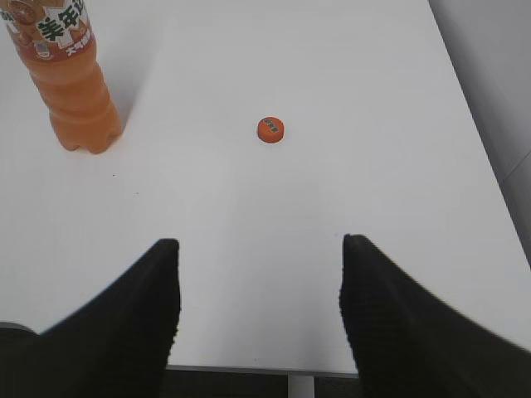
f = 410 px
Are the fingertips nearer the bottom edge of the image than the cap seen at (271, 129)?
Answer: yes
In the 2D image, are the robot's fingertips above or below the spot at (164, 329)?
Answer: above
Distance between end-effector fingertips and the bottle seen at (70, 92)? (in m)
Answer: 0.276
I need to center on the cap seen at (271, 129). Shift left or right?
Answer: right
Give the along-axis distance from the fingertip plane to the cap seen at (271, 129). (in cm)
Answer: 30.9
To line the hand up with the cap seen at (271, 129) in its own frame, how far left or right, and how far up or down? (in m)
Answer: right: 0.014, then down: 0.050
